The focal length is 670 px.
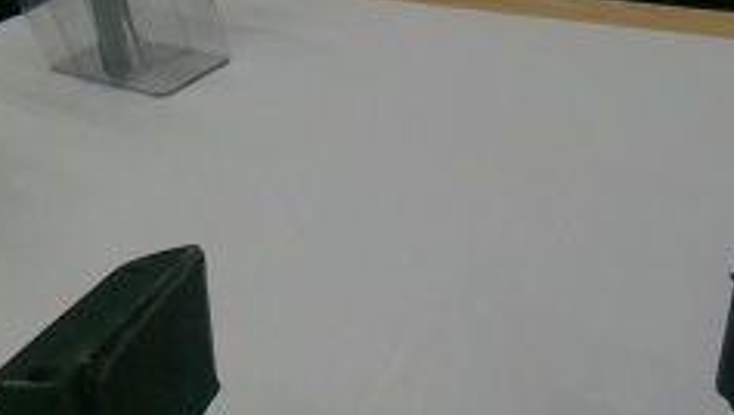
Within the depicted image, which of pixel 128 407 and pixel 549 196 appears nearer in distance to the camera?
pixel 128 407

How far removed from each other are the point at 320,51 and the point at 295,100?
67 mm

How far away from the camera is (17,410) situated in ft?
0.22

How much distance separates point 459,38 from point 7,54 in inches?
12.91

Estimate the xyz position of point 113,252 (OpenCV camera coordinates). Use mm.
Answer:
(-105, 19, 286)

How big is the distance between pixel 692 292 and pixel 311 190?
0.536 ft

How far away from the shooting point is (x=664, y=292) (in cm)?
21.8

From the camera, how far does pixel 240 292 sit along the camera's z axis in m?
0.25

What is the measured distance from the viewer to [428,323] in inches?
8.78

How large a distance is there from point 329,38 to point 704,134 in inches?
9.70

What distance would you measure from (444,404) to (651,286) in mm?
84

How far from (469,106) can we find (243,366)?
18.8cm

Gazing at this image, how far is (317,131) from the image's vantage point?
0.35 m

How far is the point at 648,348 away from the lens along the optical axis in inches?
7.84

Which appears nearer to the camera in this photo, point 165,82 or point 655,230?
point 655,230

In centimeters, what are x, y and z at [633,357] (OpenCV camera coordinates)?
(8.2, 4.6, 19.7)

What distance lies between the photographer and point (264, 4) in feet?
1.72

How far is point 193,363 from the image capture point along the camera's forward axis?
9.6cm

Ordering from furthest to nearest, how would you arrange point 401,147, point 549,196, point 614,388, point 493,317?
1. point 401,147
2. point 549,196
3. point 493,317
4. point 614,388

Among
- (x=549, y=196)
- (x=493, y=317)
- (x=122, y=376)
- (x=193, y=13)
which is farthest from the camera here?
(x=193, y=13)

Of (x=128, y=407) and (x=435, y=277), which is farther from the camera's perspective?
(x=435, y=277)

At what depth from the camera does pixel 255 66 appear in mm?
428

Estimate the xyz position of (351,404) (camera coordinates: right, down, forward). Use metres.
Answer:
(-0.005, 0.060, 0.200)
